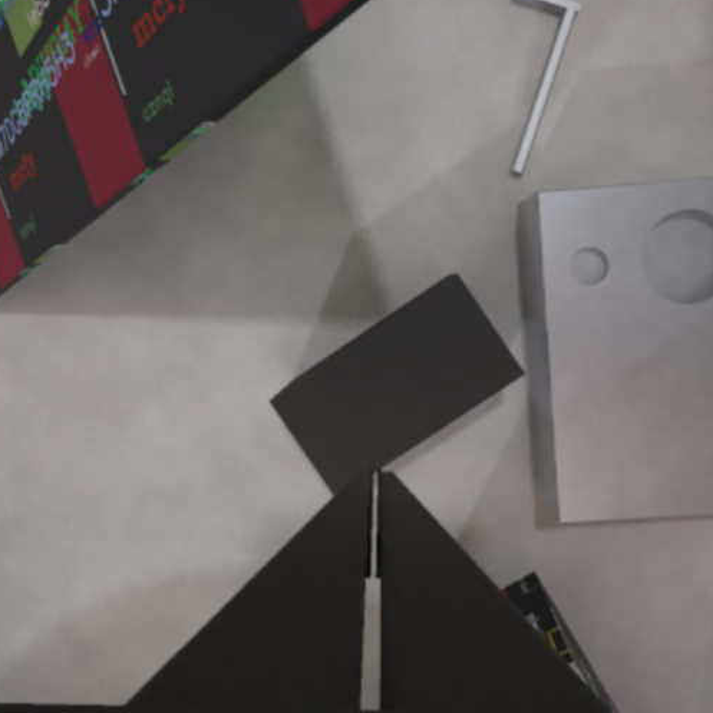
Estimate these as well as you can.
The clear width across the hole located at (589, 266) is 1.2 cm.
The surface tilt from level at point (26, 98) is 38°.
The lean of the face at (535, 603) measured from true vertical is 0°.
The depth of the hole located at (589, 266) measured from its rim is 0.3 cm.
